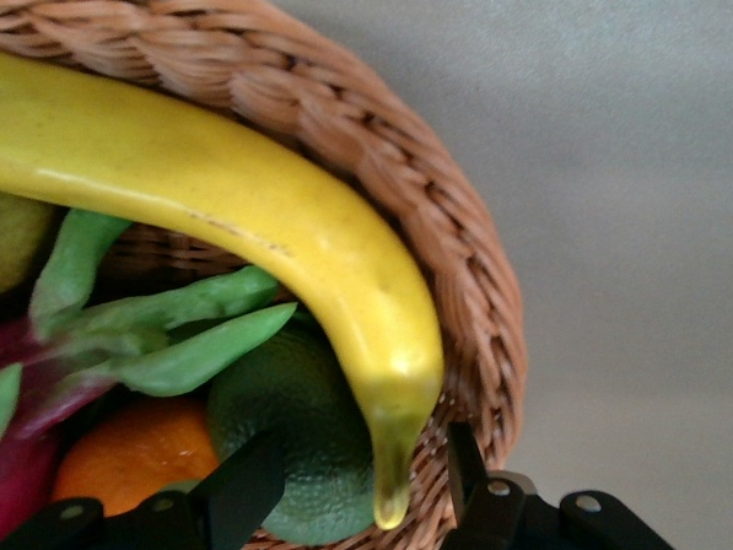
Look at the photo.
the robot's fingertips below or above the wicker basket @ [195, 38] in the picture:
Below.
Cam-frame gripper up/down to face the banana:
Up.
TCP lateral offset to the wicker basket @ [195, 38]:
36 mm left.
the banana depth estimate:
125 mm.
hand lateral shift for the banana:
65 mm left.
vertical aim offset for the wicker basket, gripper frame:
119 mm up.
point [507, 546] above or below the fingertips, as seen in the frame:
Below.
